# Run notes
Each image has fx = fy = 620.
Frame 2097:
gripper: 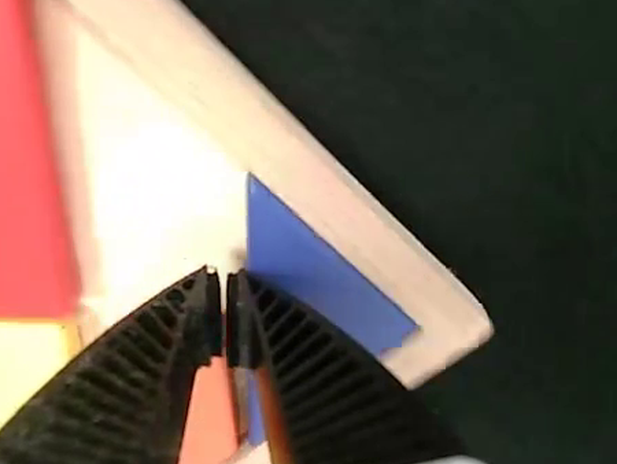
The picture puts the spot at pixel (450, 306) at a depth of 14.1 cm.
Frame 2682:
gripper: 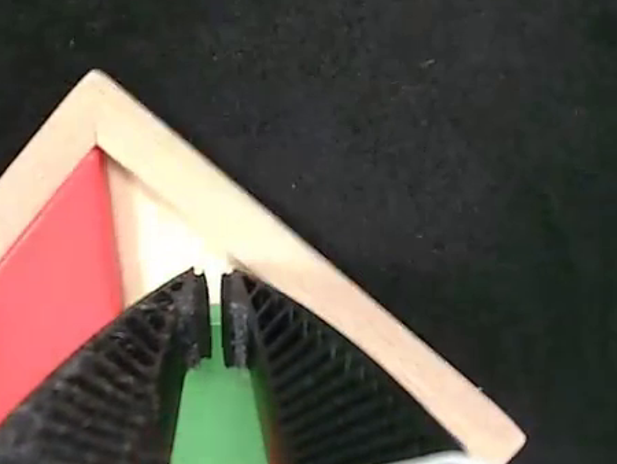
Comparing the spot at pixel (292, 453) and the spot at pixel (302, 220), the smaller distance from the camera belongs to the spot at pixel (292, 453).
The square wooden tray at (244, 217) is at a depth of 13.2 cm.
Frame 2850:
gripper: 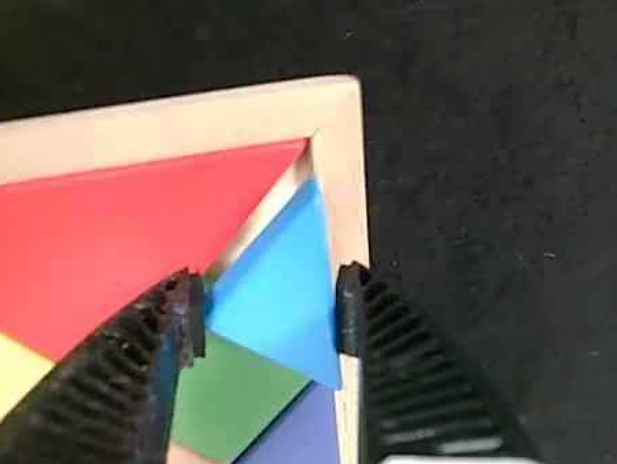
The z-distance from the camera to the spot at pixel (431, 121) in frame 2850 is 13.9 cm.
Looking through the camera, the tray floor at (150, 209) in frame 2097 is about 13.0 cm away.
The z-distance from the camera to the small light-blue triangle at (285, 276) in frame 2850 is 12.0 cm.
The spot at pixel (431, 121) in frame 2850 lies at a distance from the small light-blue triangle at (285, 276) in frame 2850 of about 4.9 cm.
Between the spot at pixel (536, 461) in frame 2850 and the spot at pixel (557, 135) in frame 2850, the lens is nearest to the spot at pixel (536, 461) in frame 2850.
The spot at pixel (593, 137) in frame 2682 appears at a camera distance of 14.4 cm.
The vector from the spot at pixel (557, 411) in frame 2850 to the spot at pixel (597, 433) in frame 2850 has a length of 1.7 cm.
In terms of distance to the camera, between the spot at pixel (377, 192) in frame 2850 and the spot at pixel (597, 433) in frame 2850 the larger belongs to the spot at pixel (597, 433) in frame 2850.
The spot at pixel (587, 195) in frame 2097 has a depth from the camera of 13.0 cm.
